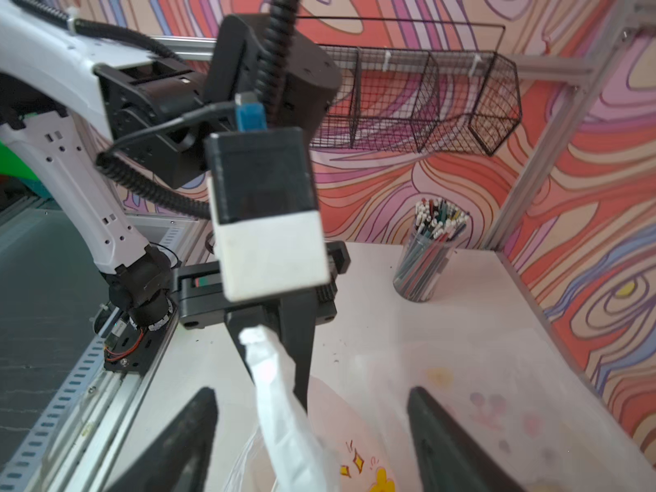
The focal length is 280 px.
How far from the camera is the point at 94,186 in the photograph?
329 mm

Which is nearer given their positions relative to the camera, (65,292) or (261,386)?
(261,386)

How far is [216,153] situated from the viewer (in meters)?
0.079

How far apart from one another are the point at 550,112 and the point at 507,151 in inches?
3.61

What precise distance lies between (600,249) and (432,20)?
47.8 cm

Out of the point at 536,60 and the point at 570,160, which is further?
the point at 570,160

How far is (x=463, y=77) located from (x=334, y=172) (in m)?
0.300

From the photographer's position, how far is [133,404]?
390 millimetres

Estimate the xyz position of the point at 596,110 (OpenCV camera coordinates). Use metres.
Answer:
(0.492, -0.234, 0.544)

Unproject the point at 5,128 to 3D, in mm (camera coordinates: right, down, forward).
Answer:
(-332, -113, 259)

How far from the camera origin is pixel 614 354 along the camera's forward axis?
488 mm

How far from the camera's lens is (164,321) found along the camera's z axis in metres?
0.474

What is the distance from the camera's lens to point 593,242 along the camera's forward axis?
0.534 m

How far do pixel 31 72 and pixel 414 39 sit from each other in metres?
0.540

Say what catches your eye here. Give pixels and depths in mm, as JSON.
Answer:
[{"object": "handle strip", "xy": [278, 405], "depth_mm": 79}]

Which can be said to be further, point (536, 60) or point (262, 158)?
point (536, 60)

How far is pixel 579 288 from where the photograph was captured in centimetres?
55.2

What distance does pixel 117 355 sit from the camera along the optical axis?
0.422 metres
